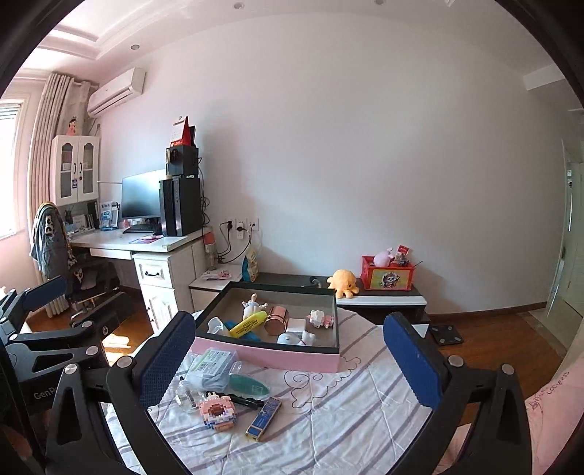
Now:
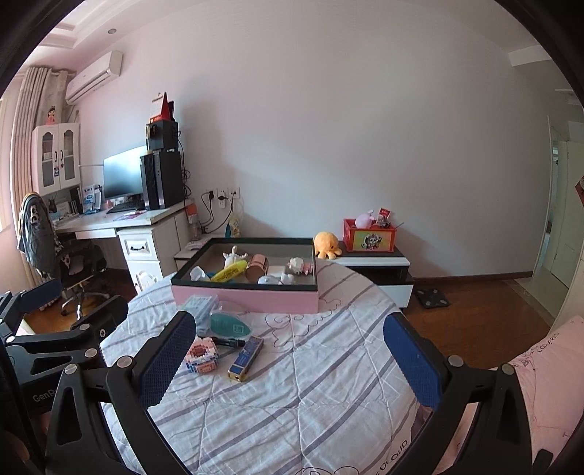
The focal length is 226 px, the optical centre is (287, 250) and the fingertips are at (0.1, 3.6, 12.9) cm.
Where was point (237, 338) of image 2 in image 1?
[255, 397]
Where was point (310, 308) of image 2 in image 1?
[329, 369]
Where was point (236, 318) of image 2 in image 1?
[255, 380]
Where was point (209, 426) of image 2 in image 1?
out of view
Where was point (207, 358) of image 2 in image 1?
[225, 418]
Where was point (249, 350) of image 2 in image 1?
[267, 412]
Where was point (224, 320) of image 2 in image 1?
[243, 381]
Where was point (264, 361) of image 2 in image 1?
[282, 422]
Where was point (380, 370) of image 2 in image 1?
[394, 434]
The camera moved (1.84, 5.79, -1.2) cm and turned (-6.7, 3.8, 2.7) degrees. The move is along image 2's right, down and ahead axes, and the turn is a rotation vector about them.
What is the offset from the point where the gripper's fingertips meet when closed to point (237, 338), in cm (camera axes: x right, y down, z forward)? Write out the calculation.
Same point in image 1: (255, 397)
Lens distortion: too large to triangulate
Depth by eye: about 33.2 cm
Right of the camera: about -8.0 cm
Down from the camera: about 13.9 cm
From the fingertips = (right, down, depth) - fingertips = (-8.0, 13.9, 33.2) - (0.1, 3.6, 12.9) = (-8.1, 10.3, 20.3) cm
If I closed now, would that point be between the fingertips? no
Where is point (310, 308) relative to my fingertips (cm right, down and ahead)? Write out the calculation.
Same point in image 1: (329, 369)
Lens distortion: too large to triangulate
Depth by eye: about 38.6 cm
Right of the camera: about 3.9 cm
Down from the camera: about 10.3 cm
From the fingertips = (right, down, depth) - fingertips = (3.9, 10.3, 38.6) - (0.1, 3.6, 12.9) = (3.8, 6.7, 25.7) cm
If I closed now, would that point be between the fingertips? no
